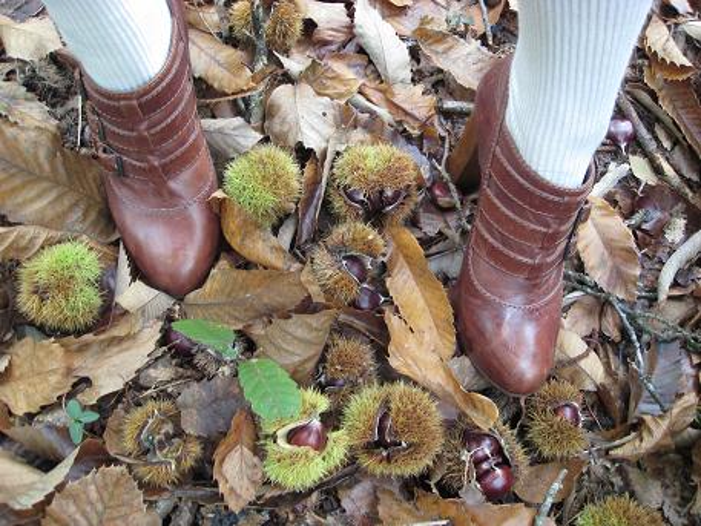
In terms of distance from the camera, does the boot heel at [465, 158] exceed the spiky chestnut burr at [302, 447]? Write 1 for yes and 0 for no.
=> 1
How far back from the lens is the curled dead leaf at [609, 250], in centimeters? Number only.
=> 90.9
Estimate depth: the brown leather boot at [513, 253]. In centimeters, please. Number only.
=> 79.9
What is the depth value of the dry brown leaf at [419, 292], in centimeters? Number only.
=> 83.1
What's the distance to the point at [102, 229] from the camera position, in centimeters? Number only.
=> 86.0
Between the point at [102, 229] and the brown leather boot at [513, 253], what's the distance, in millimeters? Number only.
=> 309
